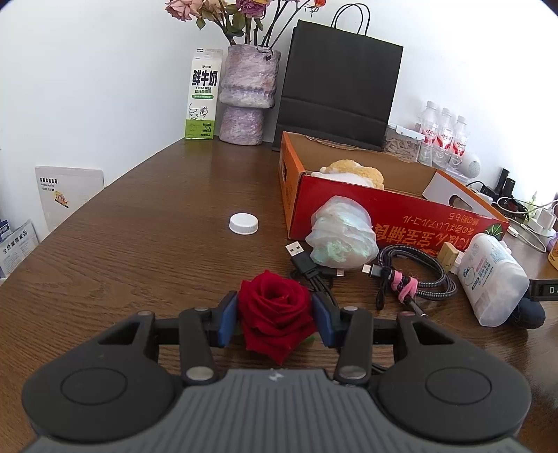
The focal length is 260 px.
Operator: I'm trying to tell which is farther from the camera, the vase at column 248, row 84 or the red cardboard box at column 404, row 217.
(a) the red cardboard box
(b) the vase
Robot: b
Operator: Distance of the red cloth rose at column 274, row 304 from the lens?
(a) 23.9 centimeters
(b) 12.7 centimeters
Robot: b
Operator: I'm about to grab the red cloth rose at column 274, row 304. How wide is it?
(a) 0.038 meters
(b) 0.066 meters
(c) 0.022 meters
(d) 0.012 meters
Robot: a
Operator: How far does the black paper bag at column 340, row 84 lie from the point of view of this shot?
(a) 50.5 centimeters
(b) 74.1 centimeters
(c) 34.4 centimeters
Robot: a
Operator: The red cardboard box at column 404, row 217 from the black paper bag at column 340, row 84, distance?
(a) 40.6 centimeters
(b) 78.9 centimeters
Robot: a
